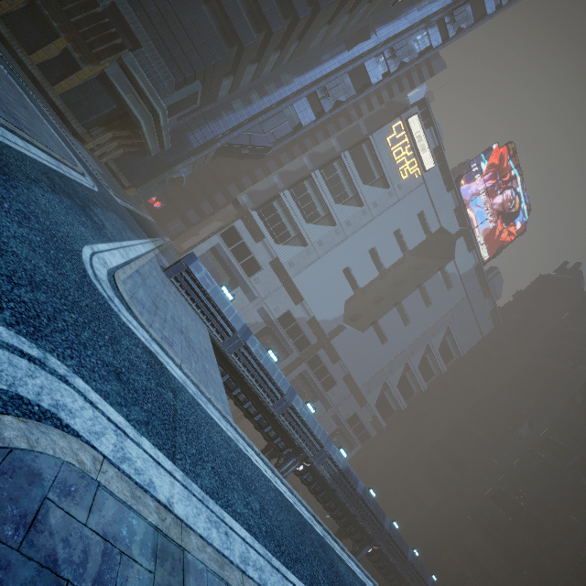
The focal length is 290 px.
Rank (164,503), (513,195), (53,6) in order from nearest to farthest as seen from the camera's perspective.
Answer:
1. (164,503)
2. (53,6)
3. (513,195)

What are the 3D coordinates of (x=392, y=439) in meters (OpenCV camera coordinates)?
(21.98, 32.51, 64.81)

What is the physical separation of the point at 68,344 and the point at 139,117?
23797mm

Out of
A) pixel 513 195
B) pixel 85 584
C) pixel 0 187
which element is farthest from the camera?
pixel 513 195

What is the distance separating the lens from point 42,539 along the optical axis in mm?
2010

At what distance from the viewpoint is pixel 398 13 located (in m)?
37.3

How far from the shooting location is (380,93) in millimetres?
62344

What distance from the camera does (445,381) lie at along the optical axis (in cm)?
6700

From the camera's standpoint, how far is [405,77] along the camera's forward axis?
208 ft

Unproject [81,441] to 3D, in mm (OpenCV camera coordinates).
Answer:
(-2066, 1450, 2855)

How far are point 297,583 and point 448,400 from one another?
7203 centimetres

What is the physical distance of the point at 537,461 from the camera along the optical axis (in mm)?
46156

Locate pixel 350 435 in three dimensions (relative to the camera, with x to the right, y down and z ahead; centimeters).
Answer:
(1122, 2793, 5747)

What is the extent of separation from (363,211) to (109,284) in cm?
4761

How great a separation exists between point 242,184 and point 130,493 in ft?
193

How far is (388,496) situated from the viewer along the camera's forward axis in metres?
55.8

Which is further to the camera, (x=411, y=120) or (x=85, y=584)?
(x=411, y=120)

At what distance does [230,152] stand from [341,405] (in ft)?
152

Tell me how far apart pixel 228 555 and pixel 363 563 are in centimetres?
4678

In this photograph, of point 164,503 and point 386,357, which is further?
point 386,357

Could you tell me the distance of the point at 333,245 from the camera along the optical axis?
48.7 meters

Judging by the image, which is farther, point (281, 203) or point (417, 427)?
point (417, 427)

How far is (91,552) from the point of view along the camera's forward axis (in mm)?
2254
